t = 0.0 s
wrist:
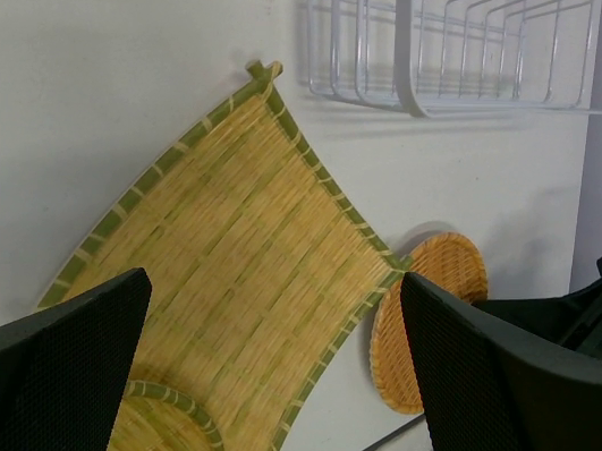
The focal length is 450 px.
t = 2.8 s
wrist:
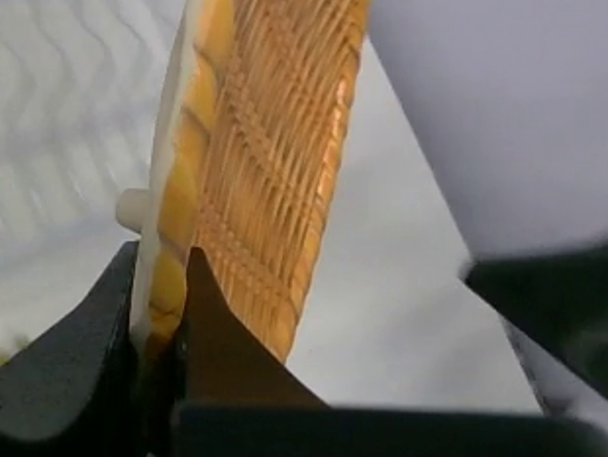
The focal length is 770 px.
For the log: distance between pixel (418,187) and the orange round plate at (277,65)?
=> Around 22.5 in.
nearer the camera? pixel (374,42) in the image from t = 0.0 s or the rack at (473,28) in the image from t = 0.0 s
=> Pixel (374,42) in the image from t = 0.0 s.
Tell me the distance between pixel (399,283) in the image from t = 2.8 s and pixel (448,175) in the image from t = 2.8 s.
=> About 6.7 in, straight-line.
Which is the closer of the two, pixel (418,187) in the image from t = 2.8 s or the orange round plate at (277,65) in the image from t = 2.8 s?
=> The orange round plate at (277,65) in the image from t = 2.8 s is closer.
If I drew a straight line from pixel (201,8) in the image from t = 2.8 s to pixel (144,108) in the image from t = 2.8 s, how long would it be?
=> Close to 18.1 in.
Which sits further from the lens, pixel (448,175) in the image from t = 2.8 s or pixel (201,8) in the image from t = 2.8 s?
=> That's pixel (448,175) in the image from t = 2.8 s.
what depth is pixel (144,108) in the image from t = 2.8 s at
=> About 21.4 in.
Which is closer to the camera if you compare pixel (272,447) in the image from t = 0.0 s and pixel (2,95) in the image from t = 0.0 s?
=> That would be pixel (2,95) in the image from t = 0.0 s.
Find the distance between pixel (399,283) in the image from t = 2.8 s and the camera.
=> The camera is 26.8 in from pixel (399,283) in the image from t = 2.8 s.
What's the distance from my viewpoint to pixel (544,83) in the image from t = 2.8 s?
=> Close to 27.9 in.
